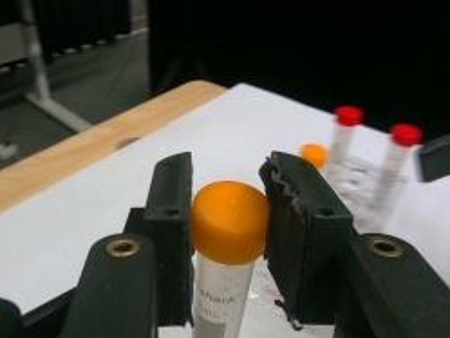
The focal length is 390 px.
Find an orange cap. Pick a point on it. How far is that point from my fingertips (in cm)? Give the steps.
Where the fingertips would meet: at (226, 200), depth ≈ 11.4 cm
Orange cap: at (228, 214), depth ≈ 8.7 cm
Ahead = object depth − fingertip depth = 8.7 − 11.4 = -2.7 cm
Right of the fingertips ≈ -0.2 cm
Down from the fingertips ≈ 0.1 cm
Total distance = √(ahead² + right² + down²) = √((-2.7)² + (-0.2)² + 0.1²) = 2.7 cm
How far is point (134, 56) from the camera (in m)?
2.461
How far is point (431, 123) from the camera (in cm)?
89.4
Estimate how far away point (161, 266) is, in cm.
7.8
